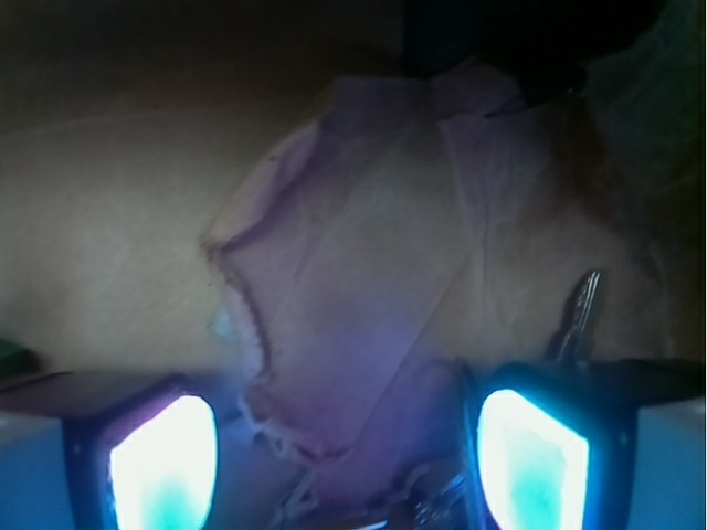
[request] Any crumpled pinkish cloth in view? Return a boolean.
[reply] True
